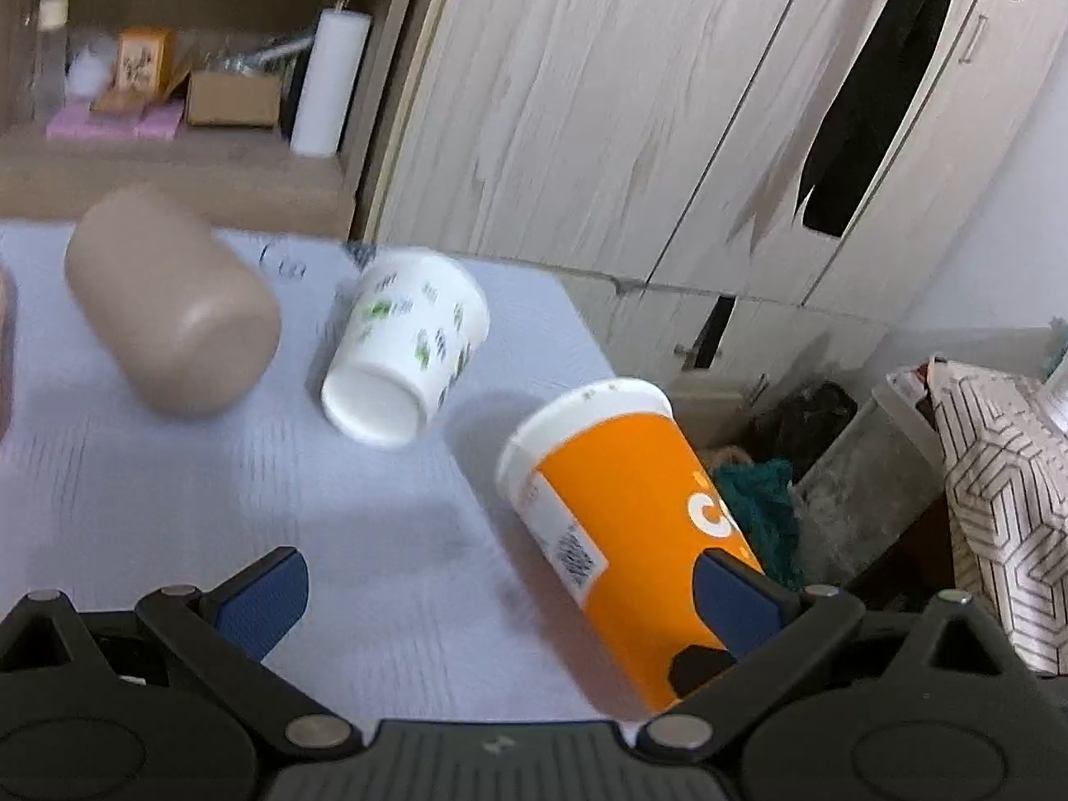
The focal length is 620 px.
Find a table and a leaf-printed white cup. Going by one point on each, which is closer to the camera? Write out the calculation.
Table: at (75, 544), depth ≈ 20.1 cm
Leaf-printed white cup: at (405, 349), depth ≈ 27.1 cm
Depths: 20.1 < 27.1
Answer: table
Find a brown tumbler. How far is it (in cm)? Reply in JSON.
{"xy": [174, 313], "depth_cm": 22.3}
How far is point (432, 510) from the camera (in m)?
0.279
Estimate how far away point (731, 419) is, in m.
1.180
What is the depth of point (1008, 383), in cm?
55.3
